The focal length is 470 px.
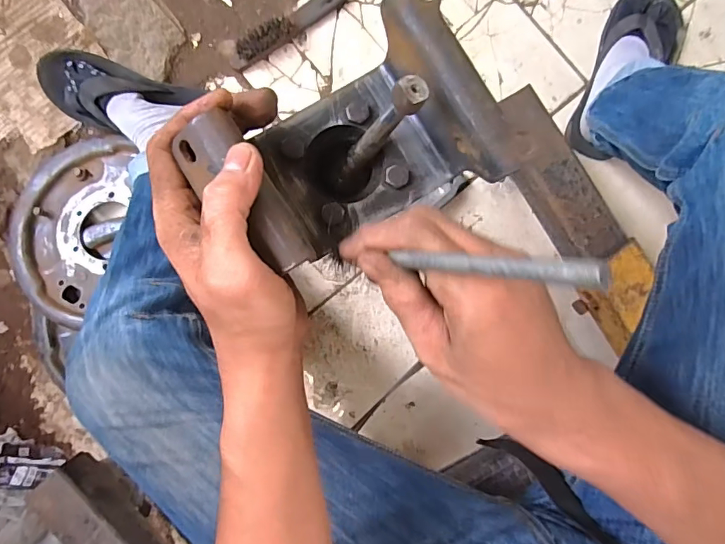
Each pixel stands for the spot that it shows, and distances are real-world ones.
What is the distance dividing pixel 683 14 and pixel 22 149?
1.048m

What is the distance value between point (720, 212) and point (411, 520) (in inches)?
12.48

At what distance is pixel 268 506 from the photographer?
0.796 feet

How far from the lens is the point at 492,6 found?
72.8cm

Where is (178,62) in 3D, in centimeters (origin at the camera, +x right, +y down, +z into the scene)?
(-29.7, -33.9, 73.4)

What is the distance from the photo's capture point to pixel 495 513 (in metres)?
0.398

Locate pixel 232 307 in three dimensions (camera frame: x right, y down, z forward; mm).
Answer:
(-56, 15, 200)

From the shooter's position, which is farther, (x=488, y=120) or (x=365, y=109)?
(x=365, y=109)

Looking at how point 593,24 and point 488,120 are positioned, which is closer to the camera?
point 488,120

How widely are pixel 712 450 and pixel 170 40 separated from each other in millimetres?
814

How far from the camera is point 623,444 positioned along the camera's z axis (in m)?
0.225

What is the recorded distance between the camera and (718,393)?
32.6 cm

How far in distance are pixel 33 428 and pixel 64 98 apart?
20.68 inches

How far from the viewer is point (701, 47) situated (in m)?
0.720

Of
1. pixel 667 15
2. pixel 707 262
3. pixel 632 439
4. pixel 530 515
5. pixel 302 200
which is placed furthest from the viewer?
pixel 667 15

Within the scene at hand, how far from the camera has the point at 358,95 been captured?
0.913 feet

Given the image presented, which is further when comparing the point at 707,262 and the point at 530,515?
the point at 530,515

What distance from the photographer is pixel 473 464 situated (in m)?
0.504

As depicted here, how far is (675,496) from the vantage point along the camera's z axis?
0.725 ft

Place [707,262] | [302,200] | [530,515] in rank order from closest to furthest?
1. [302,200]
2. [707,262]
3. [530,515]

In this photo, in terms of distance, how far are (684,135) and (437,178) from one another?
25.4 cm

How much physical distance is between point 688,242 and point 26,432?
0.923m

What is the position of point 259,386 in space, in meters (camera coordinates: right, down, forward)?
(-0.050, 0.055, 0.232)
